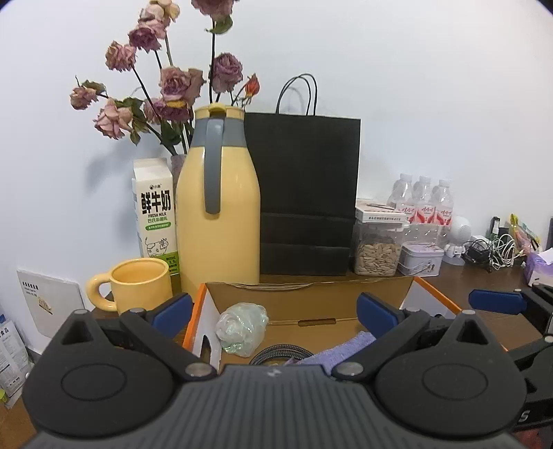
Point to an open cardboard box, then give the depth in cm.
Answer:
[311, 300], 35.6 cm

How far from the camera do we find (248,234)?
1.290 ft

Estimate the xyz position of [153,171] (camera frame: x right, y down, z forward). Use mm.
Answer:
(-226, -112, 438)

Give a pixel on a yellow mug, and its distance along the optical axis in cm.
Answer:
[138, 286], 30.3 cm

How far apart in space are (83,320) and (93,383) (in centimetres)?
4.1

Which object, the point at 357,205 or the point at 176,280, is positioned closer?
the point at 176,280

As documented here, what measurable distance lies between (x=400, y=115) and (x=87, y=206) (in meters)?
0.893

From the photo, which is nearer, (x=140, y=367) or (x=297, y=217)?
(x=140, y=367)

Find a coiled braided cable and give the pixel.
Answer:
[282,356]

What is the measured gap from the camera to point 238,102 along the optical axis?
1.178 ft

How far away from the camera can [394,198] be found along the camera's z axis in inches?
23.45

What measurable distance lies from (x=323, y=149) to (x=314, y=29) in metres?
0.342

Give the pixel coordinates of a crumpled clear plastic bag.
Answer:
(242,328)

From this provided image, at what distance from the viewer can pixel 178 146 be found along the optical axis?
50.7 centimetres

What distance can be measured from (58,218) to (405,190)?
1.028 meters

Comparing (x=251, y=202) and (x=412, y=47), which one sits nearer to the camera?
(x=251, y=202)

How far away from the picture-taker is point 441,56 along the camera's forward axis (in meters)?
0.493

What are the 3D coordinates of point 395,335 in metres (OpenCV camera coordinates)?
(0.040, 0.034, 0.073)

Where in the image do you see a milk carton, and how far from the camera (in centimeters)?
(156, 214), 44.4 centimeters

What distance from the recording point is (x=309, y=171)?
0.488 m

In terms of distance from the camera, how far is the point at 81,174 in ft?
1.913

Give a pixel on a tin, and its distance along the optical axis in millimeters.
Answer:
(420,259), 511 millimeters

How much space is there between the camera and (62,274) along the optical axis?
26.31 inches
